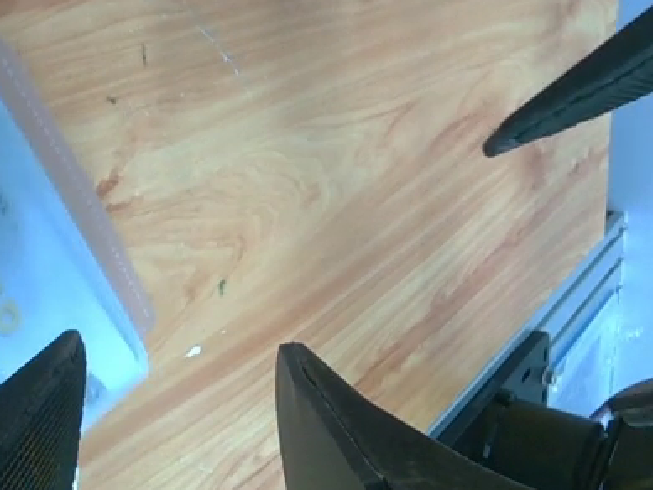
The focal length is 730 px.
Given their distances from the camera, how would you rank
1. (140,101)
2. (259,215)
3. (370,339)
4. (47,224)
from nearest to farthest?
(47,224)
(140,101)
(259,215)
(370,339)

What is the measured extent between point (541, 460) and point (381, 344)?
150 millimetres

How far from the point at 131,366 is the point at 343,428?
120mm

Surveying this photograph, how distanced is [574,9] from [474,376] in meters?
0.253

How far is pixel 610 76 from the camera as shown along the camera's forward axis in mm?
120

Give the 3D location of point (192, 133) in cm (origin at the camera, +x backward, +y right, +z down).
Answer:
(-23.6, -4.4, -3.7)

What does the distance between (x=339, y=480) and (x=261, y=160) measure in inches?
7.55

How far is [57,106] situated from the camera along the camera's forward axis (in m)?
0.190

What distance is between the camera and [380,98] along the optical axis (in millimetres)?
330

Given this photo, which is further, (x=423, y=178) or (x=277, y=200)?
(x=423, y=178)

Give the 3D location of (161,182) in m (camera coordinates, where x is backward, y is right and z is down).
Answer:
(-0.227, -0.053, -0.020)

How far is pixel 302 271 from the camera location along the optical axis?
30.1 cm

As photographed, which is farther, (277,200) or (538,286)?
(538,286)

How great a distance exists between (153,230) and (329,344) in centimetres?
12.5

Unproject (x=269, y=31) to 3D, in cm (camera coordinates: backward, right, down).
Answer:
(-26.1, -2.1, -7.6)

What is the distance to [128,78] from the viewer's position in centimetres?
21.0

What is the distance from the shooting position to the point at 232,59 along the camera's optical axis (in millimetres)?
246

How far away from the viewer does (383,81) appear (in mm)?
330

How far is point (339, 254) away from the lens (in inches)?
12.67

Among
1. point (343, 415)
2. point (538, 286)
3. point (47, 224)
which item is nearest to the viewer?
point (343, 415)

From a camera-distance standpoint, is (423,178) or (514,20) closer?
(423,178)

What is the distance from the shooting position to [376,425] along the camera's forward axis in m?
0.098

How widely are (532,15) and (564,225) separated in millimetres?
173
